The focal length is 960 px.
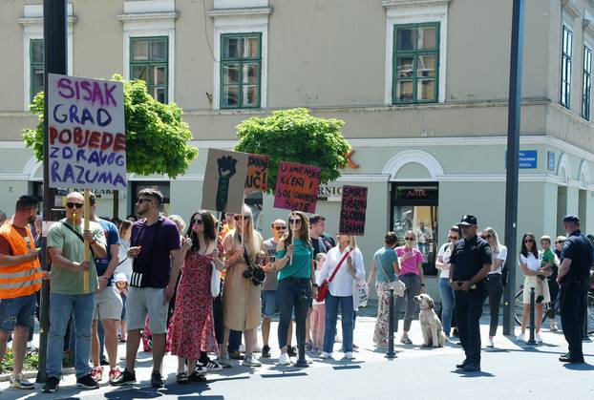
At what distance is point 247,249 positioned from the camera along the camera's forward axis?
38.6 feet

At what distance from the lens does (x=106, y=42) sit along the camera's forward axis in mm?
25922

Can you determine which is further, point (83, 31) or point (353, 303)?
point (83, 31)

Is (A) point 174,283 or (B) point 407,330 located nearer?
(A) point 174,283

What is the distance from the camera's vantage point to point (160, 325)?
9852 millimetres

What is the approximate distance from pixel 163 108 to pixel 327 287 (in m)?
8.28

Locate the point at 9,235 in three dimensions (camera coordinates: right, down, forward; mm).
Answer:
(-2878, 353, 9570)

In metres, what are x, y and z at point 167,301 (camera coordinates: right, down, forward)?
(-1.34, 1.05, 9.95)

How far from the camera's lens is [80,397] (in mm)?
9227

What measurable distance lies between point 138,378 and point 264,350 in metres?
2.50

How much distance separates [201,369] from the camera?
11.1 meters

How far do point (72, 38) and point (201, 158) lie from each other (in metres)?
5.09

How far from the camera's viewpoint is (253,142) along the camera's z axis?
20.6 metres

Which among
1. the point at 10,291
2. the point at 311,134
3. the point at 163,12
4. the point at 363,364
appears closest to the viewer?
the point at 10,291

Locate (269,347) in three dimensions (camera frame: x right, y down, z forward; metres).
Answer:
(-0.37, 2.00, 12.96)

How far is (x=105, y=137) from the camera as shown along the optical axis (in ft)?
33.0

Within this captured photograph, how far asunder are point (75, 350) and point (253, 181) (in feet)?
15.8

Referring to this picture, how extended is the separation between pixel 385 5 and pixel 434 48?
1605mm

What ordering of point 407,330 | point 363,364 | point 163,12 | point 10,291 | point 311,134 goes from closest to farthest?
point 10,291 → point 363,364 → point 407,330 → point 311,134 → point 163,12

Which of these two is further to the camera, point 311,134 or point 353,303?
point 311,134

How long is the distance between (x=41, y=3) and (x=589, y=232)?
659 inches

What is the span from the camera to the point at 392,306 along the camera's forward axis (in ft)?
42.9

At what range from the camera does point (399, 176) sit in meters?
23.4
